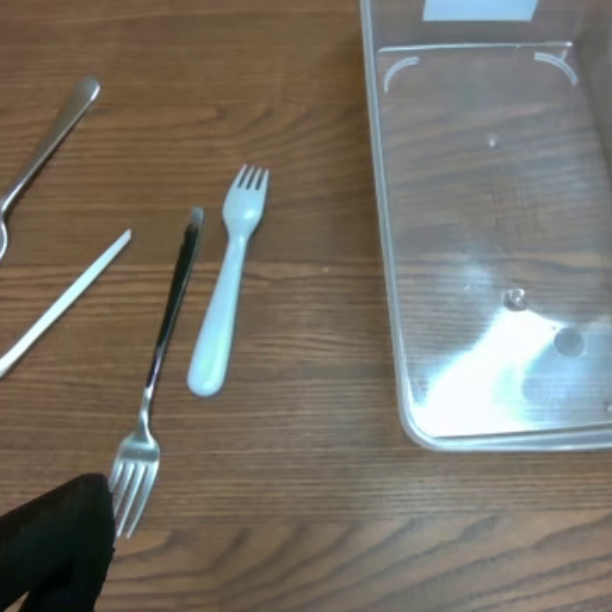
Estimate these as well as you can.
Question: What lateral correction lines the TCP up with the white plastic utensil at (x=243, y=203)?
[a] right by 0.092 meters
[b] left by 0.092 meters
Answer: b

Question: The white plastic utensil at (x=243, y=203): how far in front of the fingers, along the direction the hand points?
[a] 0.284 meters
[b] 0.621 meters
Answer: a

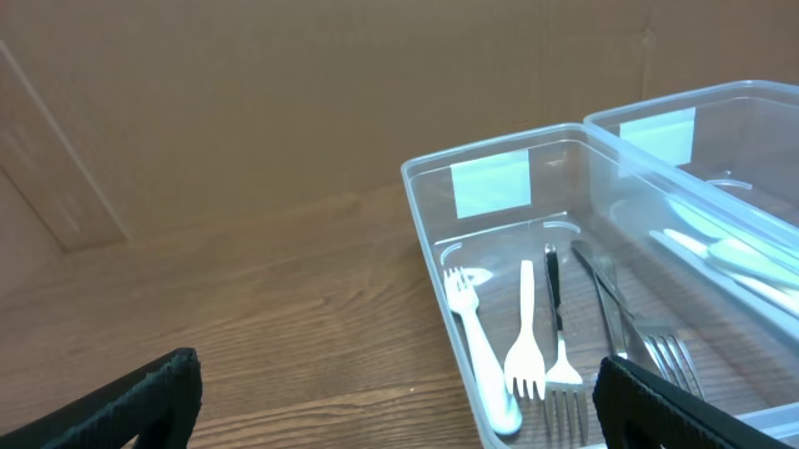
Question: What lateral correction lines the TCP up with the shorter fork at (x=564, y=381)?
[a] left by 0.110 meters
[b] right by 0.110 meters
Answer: b

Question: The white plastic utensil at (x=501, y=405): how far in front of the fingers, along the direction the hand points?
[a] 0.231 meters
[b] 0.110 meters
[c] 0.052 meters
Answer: b

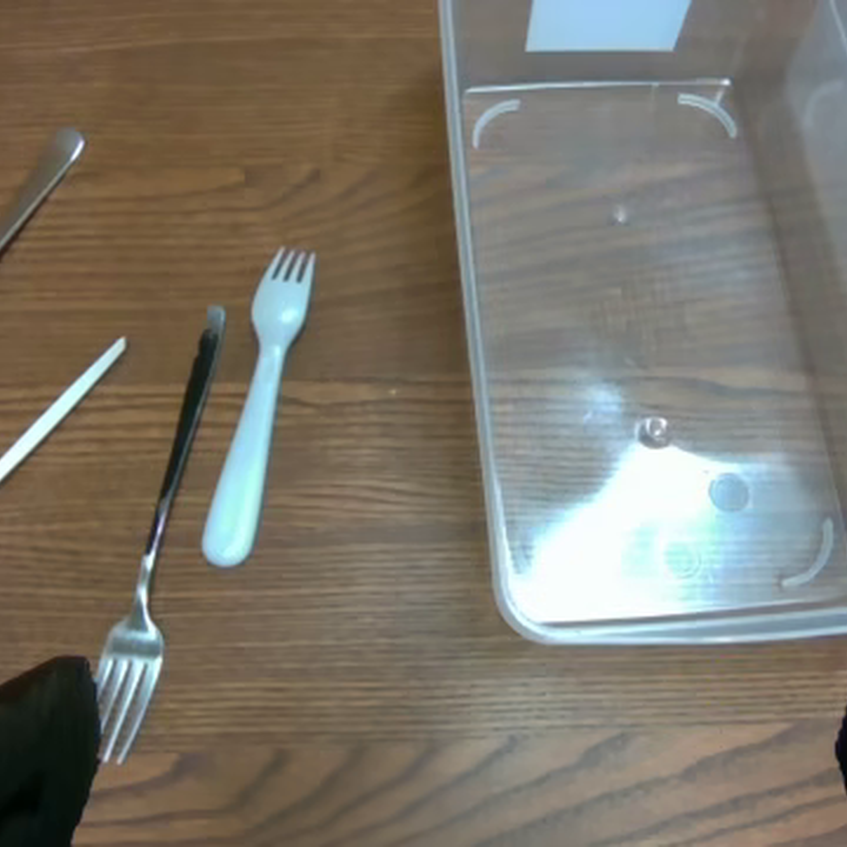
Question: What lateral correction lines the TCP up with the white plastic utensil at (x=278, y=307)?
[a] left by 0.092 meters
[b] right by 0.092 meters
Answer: a

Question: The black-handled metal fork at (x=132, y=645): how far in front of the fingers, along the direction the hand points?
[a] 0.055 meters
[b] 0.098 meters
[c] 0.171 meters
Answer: c

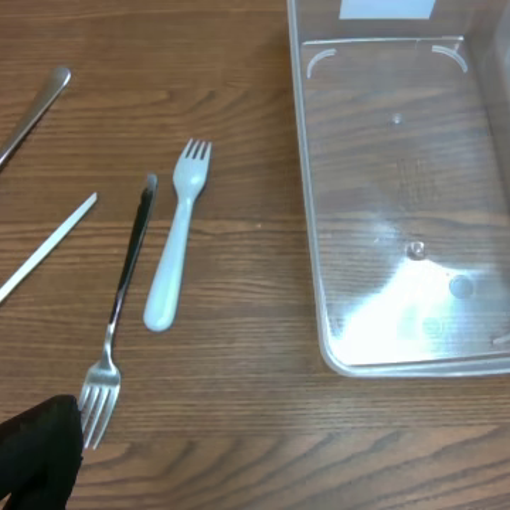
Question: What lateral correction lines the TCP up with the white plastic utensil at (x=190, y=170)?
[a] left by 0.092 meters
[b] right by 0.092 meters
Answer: a

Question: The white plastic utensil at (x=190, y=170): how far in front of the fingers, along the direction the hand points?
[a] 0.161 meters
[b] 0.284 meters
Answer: b

